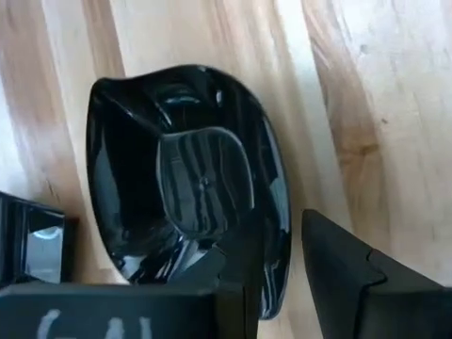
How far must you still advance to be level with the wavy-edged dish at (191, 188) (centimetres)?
2.6 cm more.
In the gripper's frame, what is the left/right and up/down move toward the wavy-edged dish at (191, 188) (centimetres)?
4.0 cm left and 0.3 cm up should do it.
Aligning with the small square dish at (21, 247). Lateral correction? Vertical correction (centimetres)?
13.8 cm left and 3.8 cm down should do it.
